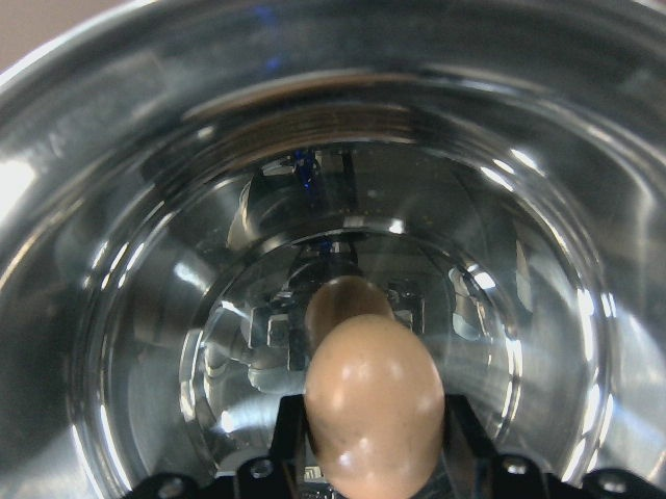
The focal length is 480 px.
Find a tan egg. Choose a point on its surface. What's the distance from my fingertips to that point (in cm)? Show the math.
Where the fingertips would meet: pixel (373, 423), depth ≈ 16.0 cm
Tan egg: pixel (373, 384), depth ≈ 13.8 cm
Forward = object depth - fingertip depth = 13.8 - 16.0 = -2.2 cm
Right of the fingertips ≈ -0.2 cm
Down from the fingertips ≈ -2.0 cm
Straight-line distance = √(forward² + right² + down²) = √((-2.2)² + (-0.2)² + (-2.0)²) = 3.0 cm
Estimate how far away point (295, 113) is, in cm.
13.3
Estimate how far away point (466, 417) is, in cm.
13.9
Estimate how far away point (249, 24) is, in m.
0.091
